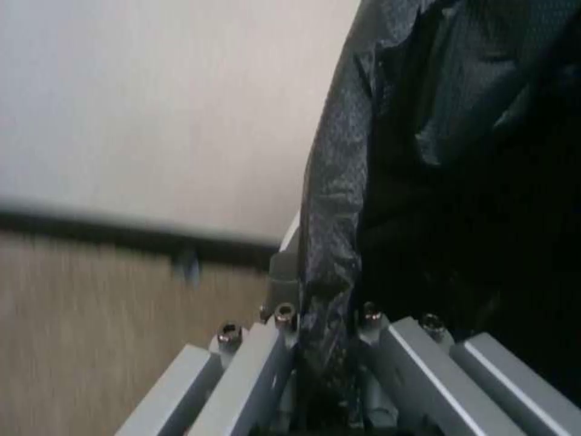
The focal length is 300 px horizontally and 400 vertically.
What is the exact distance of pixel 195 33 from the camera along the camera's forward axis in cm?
31.5

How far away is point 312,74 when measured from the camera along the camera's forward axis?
0.333 metres

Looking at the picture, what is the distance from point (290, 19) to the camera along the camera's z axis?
0.978 feet

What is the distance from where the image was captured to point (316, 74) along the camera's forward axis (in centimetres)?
33.2

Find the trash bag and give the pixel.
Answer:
[453, 182]
